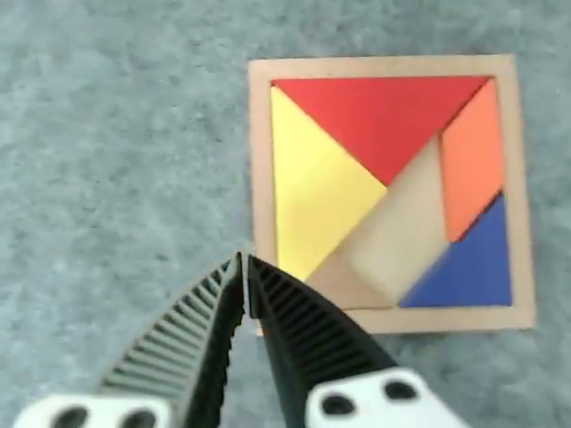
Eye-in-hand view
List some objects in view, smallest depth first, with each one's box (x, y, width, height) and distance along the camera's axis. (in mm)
yellow triangle block: [271, 86, 115, 194], 175 mm
blue triangle block: [399, 194, 113, 114], 176 mm
red triangle block: [273, 76, 216, 109], 177 mm
orange parallelogram block: [440, 79, 64, 163], 179 mm
wooden puzzle tray: [249, 55, 286, 278], 182 mm

